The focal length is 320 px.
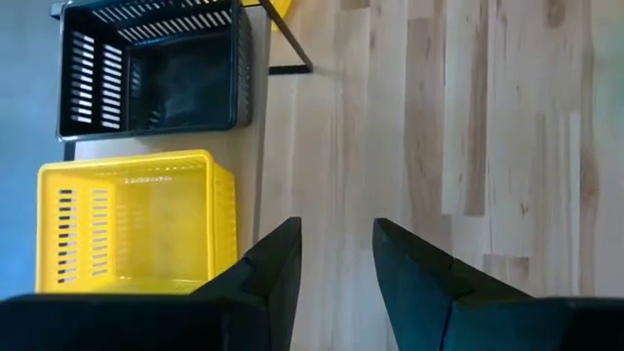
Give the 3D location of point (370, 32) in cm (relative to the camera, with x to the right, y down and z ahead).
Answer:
(7.1, -18.3, 39.4)

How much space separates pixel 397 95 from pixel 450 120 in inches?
2.71

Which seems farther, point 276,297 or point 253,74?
point 253,74

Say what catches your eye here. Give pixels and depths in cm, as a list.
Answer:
- shelf (257, 146): 25.9 cm

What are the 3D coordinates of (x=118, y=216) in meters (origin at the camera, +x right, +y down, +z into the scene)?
(-0.185, 0.036, 0.295)

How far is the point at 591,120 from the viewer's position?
324 mm

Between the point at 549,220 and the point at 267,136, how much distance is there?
0.34 meters

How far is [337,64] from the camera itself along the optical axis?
15.89 inches

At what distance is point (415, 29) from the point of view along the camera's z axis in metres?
0.38

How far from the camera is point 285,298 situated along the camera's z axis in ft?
0.24

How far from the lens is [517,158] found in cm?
34.0

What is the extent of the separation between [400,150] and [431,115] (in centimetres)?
5.4

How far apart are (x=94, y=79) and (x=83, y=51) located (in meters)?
0.02

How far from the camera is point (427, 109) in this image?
1.211ft

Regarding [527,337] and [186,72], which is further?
[186,72]

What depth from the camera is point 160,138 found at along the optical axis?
0.909ft

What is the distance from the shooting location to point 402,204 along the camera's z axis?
37.0 centimetres

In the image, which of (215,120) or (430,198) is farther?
(430,198)
